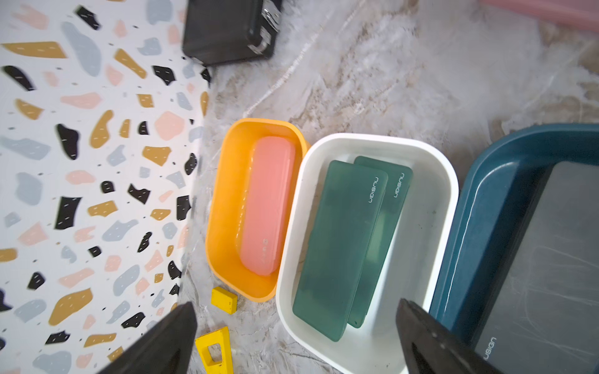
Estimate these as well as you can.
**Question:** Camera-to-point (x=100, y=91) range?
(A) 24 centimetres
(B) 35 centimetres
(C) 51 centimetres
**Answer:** (B)

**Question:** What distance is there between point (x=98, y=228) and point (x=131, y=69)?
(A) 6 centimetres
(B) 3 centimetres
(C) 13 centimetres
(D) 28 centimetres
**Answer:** (D)

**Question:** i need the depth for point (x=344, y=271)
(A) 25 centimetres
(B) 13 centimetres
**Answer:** (A)

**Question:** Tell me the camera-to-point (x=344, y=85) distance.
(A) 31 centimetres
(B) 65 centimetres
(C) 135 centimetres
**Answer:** (A)

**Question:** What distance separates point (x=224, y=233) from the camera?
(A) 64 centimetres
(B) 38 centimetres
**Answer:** (B)

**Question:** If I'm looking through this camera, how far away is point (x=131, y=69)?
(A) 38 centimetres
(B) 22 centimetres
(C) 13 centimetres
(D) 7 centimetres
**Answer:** (A)

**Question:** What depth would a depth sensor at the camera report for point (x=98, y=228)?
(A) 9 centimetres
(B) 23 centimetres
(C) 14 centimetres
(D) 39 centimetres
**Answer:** (D)

